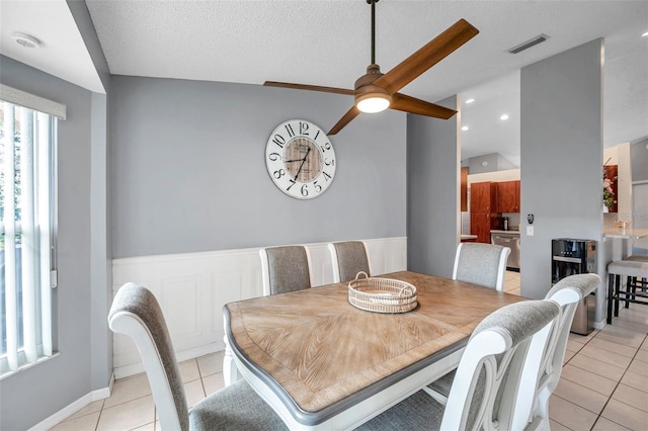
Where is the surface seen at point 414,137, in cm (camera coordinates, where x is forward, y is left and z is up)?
(451, -146, 126)

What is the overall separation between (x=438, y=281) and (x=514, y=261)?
480cm

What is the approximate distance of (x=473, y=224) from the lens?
265 inches

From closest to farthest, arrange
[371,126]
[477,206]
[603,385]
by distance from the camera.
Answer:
[603,385] → [371,126] → [477,206]

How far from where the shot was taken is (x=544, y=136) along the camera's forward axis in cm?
314

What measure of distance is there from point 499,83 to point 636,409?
11.2 feet

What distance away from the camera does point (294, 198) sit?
3.12 m

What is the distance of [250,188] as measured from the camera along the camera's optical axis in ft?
9.46

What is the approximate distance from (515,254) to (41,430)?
273 inches

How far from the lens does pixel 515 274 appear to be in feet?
18.6

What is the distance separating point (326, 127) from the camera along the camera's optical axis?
3.33m

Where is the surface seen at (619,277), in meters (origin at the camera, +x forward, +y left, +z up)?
(3.22, -3.38, -0.71)

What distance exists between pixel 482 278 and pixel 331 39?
2245 mm

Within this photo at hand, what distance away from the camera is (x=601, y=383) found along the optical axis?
6.84 ft

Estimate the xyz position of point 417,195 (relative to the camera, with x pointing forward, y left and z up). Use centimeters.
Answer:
(451, -150, 32)

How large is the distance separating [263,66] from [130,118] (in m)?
1.25

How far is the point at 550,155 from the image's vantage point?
10.2 ft

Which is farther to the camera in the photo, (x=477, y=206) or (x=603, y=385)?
(x=477, y=206)

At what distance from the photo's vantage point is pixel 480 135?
19.2ft

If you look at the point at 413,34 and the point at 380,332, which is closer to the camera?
the point at 380,332

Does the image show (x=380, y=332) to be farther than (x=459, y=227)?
No

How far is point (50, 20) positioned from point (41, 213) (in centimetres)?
114

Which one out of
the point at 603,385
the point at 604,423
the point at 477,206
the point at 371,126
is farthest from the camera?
the point at 477,206
